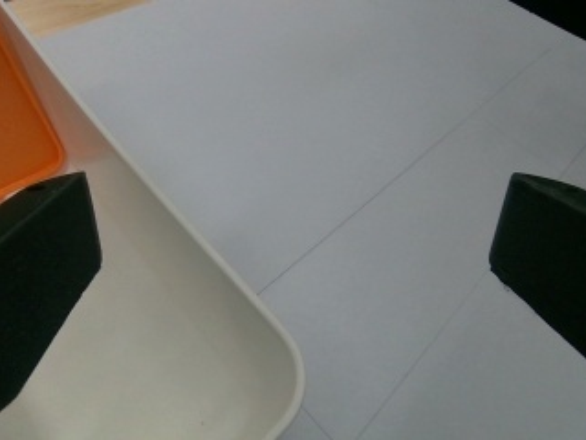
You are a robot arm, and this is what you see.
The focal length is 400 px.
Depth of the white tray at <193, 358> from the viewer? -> approx. 210 mm
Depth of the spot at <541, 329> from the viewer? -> approx. 268 mm
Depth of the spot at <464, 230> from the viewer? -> approx. 302 mm
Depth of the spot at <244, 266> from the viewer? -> approx. 249 mm
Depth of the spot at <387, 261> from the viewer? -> approx. 273 mm
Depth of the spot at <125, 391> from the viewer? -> approx. 196 mm
